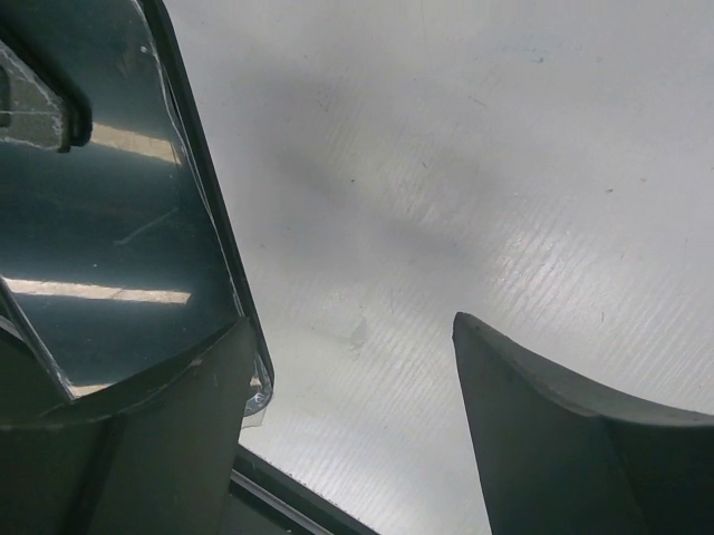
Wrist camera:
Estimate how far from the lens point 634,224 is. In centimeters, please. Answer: Roughly 23.3 centimeters.
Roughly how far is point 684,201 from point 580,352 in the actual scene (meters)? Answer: Roughly 0.097 meters in a straight line.
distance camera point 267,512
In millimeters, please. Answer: 312 millimeters, roughly.
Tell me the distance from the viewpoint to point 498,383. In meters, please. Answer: The depth is 0.101 meters.
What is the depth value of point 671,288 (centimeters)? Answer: The camera is 23.4 centimeters from point 671,288.
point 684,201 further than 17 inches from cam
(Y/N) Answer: N
